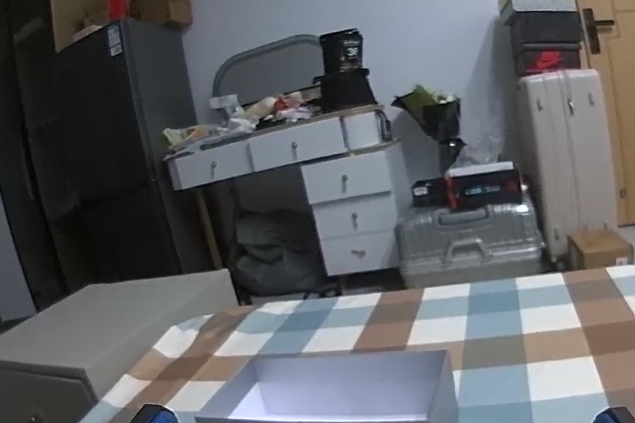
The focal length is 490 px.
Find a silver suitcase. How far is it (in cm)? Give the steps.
Pixel: (495, 240)
Edge pixels: (400, 252), (540, 235)
Size in the image = √((540 - 400)² + (252 - 235)²) = 141 px
Real size ≈ 47.0 cm
Depth = focal length × real size / size in the image = 490 × 47.0 / 141 = 163.3 cm
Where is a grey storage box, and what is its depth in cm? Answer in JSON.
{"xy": [46, 369], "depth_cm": 54.2}
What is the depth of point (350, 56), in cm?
174.4
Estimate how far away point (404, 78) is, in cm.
211.9
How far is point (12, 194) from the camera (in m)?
2.244
